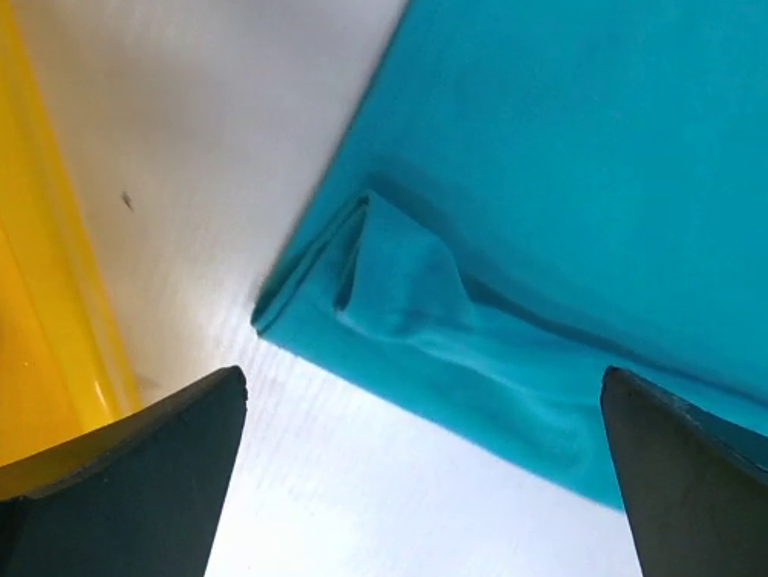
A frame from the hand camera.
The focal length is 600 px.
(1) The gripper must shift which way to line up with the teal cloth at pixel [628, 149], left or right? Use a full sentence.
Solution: Horizontally, the teal cloth is offset from the gripper to the right.
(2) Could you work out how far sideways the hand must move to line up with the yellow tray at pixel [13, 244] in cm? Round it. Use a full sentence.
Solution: With respect to the gripper tips, the lateral displacement of the yellow tray is 14 centimetres to the left.
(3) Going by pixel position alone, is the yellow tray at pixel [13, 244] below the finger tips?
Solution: No.
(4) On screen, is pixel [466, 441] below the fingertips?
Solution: Yes.
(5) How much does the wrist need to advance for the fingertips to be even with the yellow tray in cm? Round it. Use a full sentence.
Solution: Along the tool axis, the yellow tray sits beyond the tool tip by 6 centimetres.
